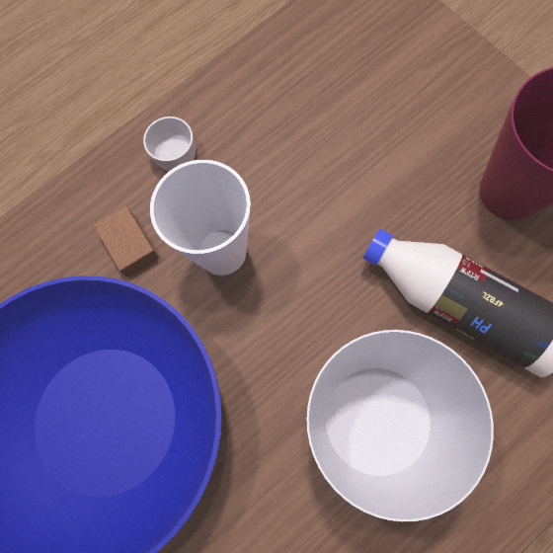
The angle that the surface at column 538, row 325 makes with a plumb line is 85°.
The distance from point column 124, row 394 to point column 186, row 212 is 16.4 cm.
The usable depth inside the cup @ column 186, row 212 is 10.6 cm.
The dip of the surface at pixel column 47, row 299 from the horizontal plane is 70°.
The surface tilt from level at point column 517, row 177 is 82°.
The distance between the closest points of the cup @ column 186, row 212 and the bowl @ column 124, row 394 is 3.7 cm.
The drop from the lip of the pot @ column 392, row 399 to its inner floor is 10.1 cm.
